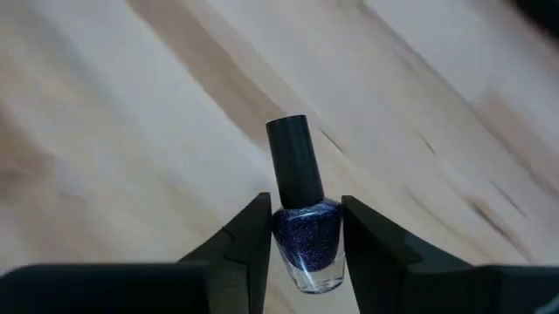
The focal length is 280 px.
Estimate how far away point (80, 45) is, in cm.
18.5
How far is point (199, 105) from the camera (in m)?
0.181
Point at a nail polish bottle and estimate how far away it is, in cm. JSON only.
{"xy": [307, 218], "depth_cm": 8.9}
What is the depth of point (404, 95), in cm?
19.5
